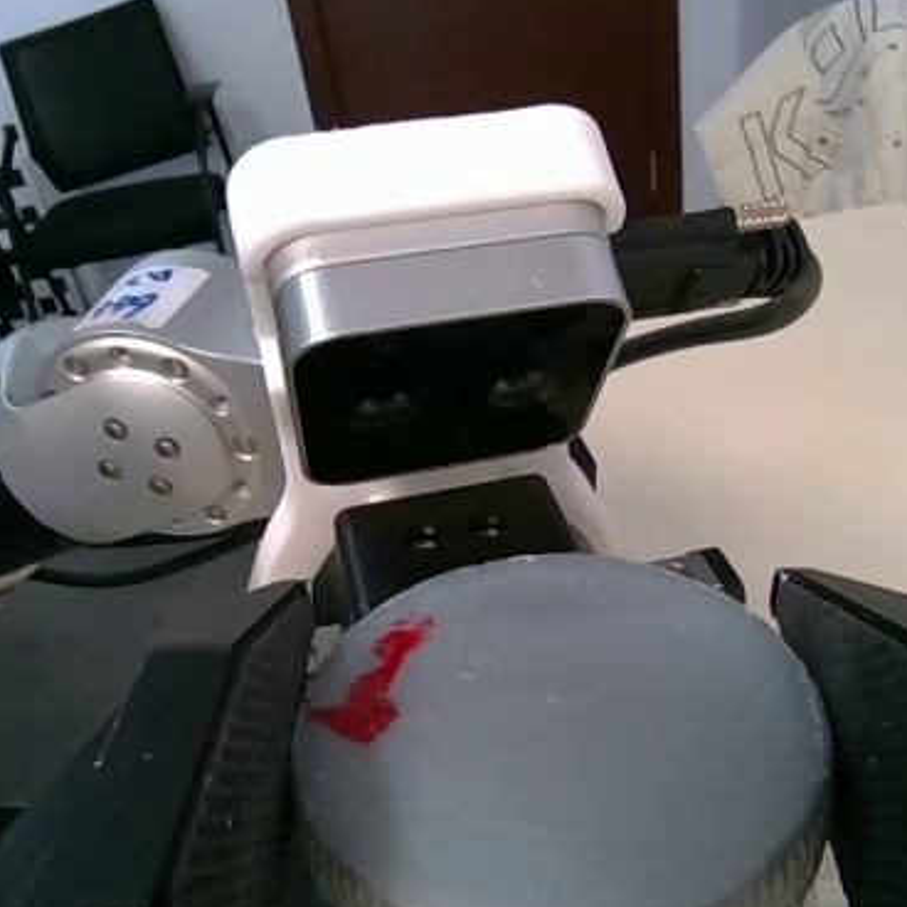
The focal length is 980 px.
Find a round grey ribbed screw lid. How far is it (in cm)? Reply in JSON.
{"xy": [563, 757], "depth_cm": 8.2}
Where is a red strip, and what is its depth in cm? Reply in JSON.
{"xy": [366, 715], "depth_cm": 8.8}
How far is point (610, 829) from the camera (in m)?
0.076
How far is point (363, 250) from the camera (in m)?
0.119
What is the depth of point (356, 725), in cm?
8.7
